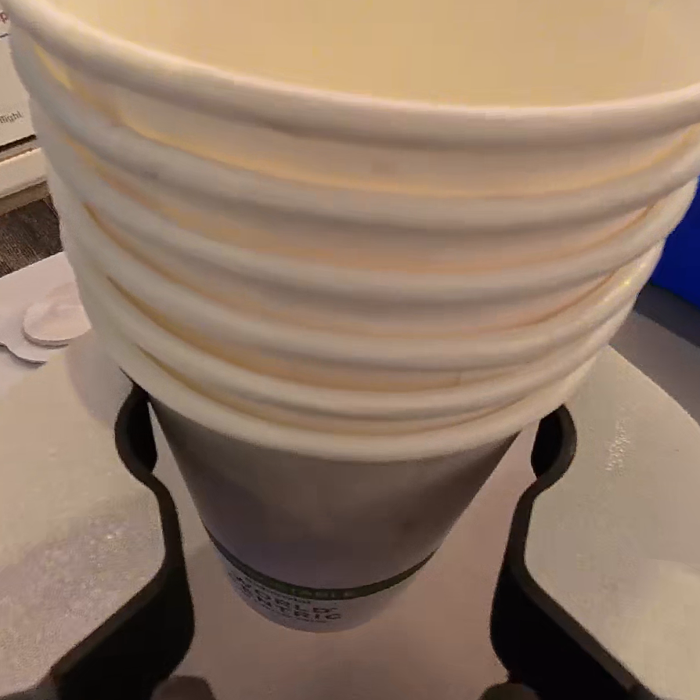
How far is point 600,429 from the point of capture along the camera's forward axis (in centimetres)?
9.5

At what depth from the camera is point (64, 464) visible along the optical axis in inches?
3.38

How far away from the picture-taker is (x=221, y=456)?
92 millimetres

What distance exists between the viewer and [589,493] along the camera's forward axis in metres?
0.083

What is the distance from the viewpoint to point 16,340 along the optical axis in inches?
14.80
